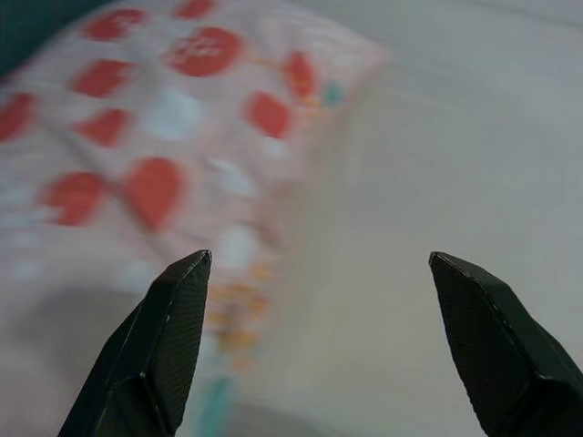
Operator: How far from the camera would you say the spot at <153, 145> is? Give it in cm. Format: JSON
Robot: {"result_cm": 30.2}
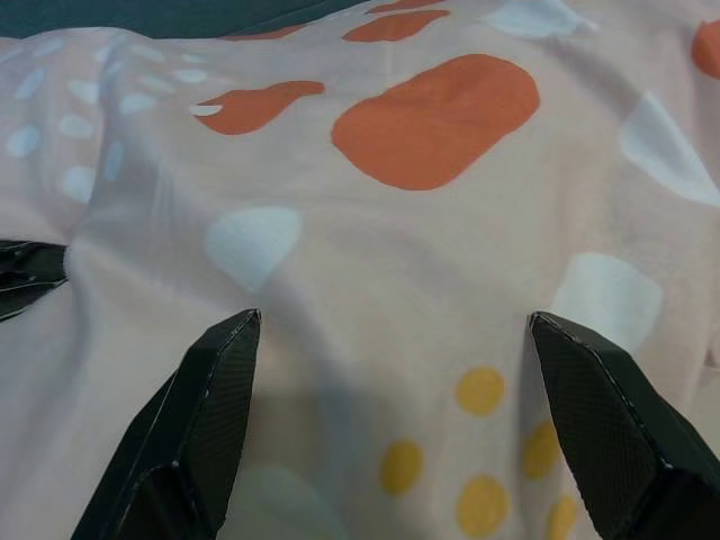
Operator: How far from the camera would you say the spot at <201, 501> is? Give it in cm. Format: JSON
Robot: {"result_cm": 7.2}
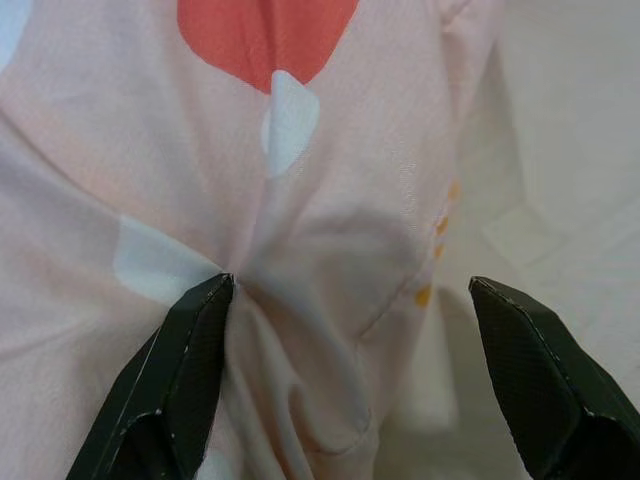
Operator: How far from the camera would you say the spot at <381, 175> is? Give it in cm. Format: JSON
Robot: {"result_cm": 9.8}
